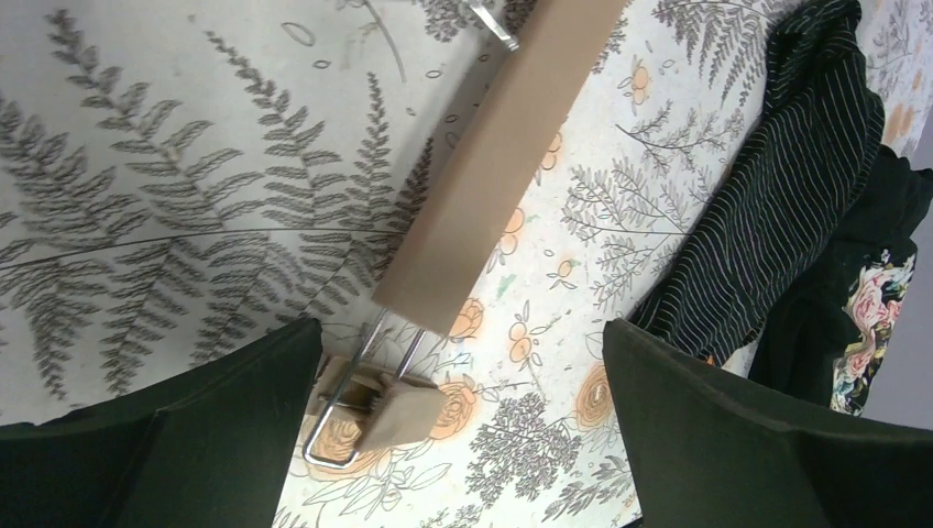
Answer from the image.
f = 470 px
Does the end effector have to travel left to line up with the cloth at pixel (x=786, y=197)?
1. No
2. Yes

1. No

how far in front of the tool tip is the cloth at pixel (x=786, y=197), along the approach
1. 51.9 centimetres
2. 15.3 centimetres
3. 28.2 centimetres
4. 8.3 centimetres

2. 15.3 centimetres

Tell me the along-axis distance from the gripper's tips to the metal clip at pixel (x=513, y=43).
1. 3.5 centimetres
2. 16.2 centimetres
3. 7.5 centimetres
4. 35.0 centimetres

3. 7.5 centimetres

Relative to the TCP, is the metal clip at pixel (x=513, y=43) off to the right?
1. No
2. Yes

2. Yes

